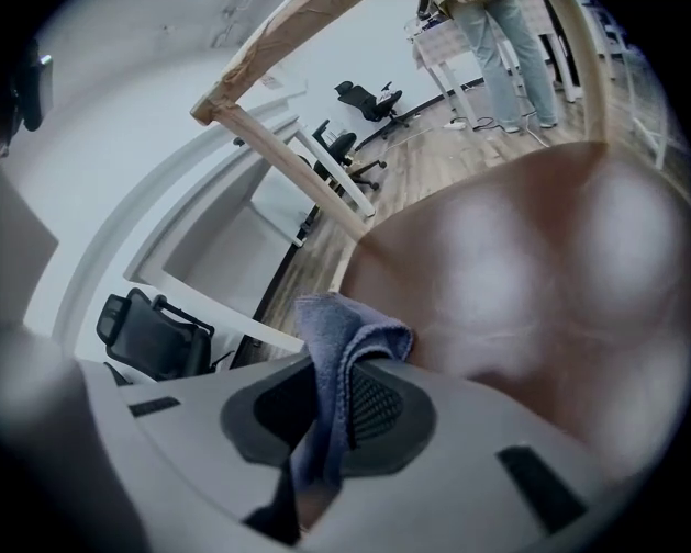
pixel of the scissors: No scissors visible
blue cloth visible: Yes
